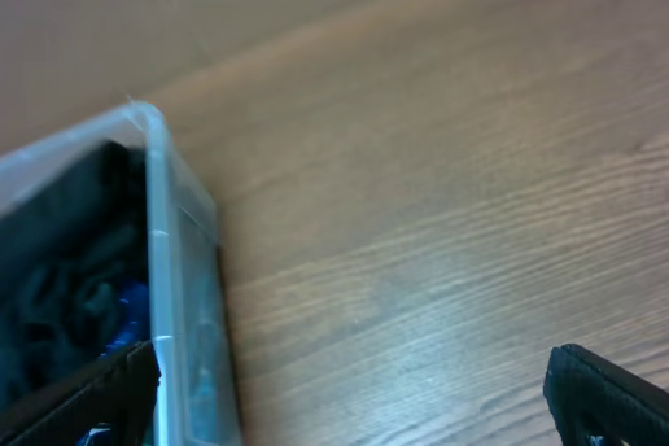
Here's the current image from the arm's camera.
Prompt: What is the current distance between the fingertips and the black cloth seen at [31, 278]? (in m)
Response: Around 0.30 m.

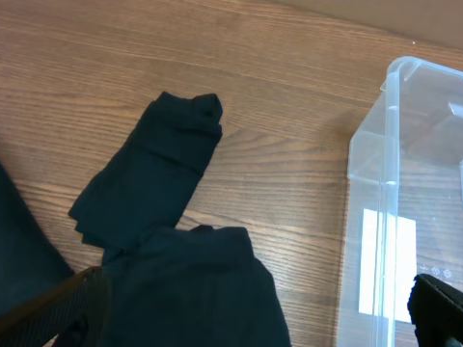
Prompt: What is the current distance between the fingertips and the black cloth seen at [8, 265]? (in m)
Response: Around 0.29 m.

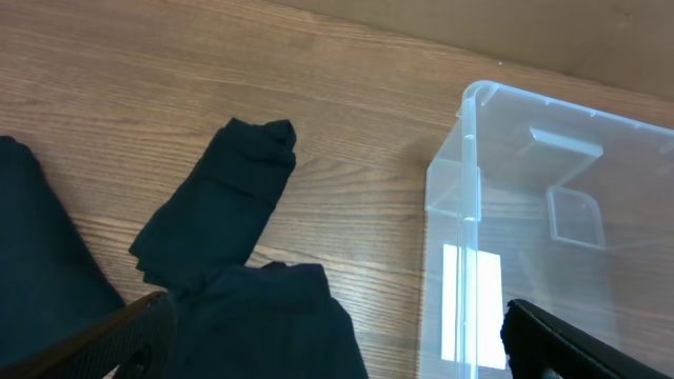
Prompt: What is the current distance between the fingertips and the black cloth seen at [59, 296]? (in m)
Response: Around 0.30 m.

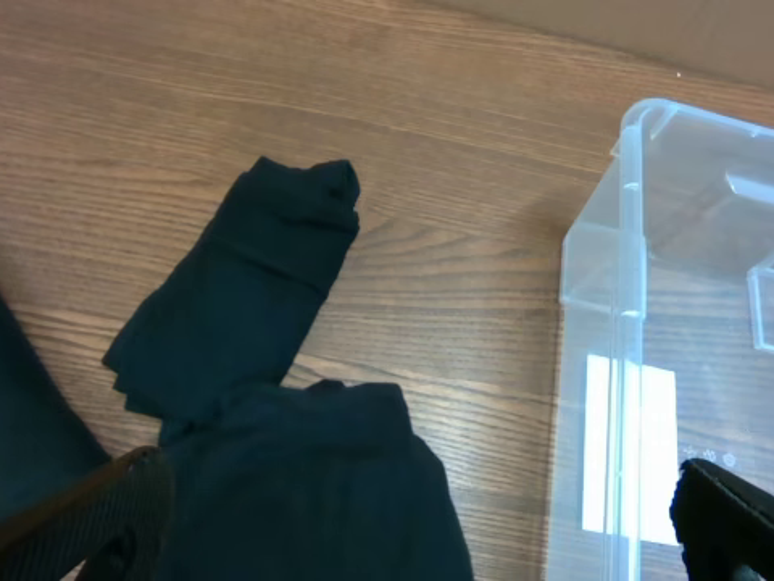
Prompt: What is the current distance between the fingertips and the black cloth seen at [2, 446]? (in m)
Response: Around 0.29 m.

